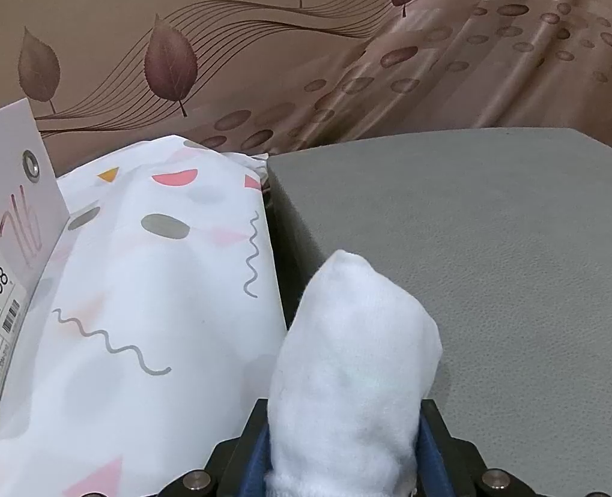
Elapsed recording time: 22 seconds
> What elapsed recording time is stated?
22 seconds
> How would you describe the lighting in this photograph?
Soft and fairly even
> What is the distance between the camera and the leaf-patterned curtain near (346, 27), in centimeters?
The depth is 37.6 centimeters.
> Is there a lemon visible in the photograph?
No, there is no lemon visible in the photograph.
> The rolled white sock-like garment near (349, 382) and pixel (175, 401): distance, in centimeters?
Around 6.3 centimeters, point to point.
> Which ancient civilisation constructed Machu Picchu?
Machu Picchu was constructed by the Inca civilisation.
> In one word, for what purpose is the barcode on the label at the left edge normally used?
Identification
